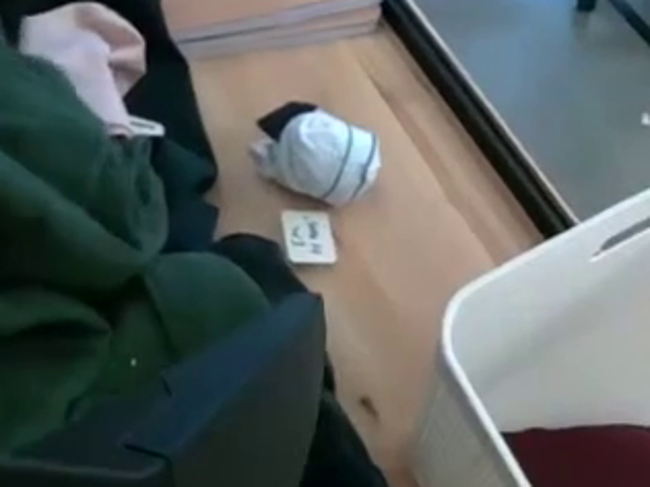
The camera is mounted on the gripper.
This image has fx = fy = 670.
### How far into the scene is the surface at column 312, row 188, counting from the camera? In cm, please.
The distance between the lens and the surface at column 312, row 188 is 50.2 centimeters.

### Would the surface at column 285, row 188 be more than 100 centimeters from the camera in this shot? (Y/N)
N

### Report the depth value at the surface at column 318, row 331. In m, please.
The distance from the camera to the surface at column 318, row 331 is 0.103 meters.

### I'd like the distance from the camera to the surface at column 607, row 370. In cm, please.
Measured from the camera, the surface at column 607, row 370 is 46.8 centimeters away.

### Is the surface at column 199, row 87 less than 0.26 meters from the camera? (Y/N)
N

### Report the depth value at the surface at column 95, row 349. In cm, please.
From the viewpoint of this photo, the surface at column 95, row 349 is 30.9 centimeters away.

